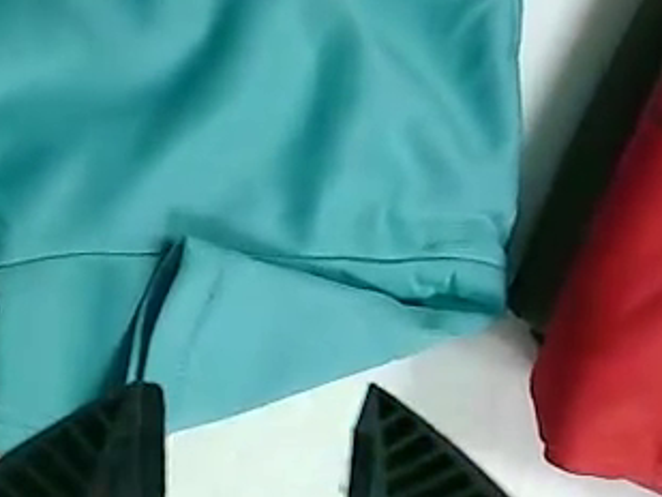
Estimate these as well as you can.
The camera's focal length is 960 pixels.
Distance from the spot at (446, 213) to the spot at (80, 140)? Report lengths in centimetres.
Approx. 9.2 cm
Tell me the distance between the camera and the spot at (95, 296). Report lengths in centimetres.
Approx. 23.9 cm
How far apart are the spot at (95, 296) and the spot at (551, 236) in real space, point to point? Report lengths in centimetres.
Approx. 11.7 cm
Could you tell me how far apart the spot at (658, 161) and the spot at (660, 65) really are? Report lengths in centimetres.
Approx. 2.8 cm
